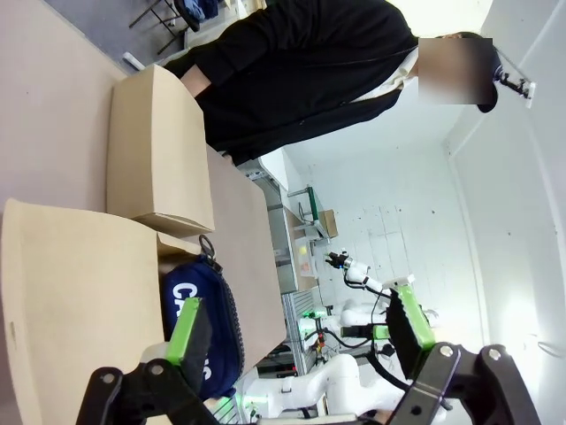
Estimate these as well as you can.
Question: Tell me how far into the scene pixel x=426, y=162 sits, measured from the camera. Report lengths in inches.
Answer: It's 135.3 inches away.

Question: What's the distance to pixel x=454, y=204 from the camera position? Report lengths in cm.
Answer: About 326.5 centimetres from the camera.

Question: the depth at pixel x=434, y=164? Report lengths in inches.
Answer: Approximately 134.5 inches.

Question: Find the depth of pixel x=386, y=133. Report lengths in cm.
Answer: I'd estimate 318.6 centimetres.

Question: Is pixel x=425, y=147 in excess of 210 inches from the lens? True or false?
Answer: false

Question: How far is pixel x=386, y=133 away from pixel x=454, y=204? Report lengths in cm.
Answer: About 112.2 centimetres, straight-line.

